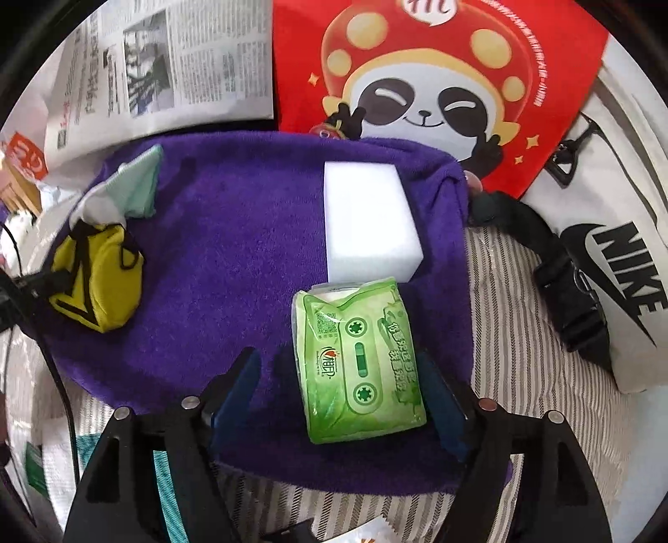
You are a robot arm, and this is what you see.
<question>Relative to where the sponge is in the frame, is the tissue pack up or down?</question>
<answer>Down.</answer>
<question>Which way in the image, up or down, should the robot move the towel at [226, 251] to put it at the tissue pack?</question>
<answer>Down.</answer>
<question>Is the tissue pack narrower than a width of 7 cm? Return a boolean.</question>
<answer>True</answer>
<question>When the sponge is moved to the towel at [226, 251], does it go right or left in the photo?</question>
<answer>Left.</answer>
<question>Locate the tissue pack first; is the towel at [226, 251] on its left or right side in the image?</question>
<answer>Left.</answer>
